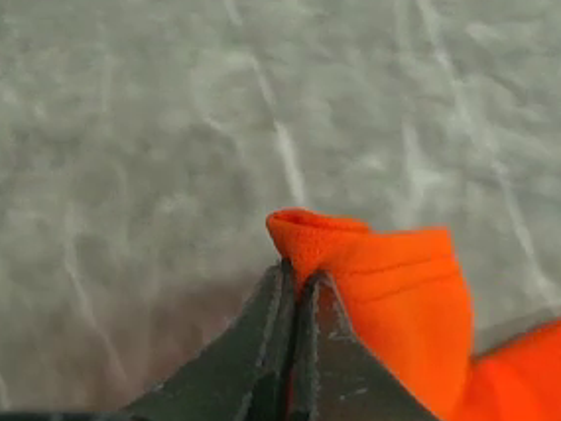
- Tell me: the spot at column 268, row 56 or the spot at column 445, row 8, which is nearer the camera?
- the spot at column 268, row 56
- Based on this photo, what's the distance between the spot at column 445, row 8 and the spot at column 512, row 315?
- ~14.5 centimeters
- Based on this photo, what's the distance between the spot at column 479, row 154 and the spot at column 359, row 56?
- ~7.3 centimeters
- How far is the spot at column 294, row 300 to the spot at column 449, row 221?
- ~21.7 centimeters
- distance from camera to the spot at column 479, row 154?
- ~34.8 centimeters
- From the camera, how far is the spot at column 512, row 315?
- ~33.8 centimeters
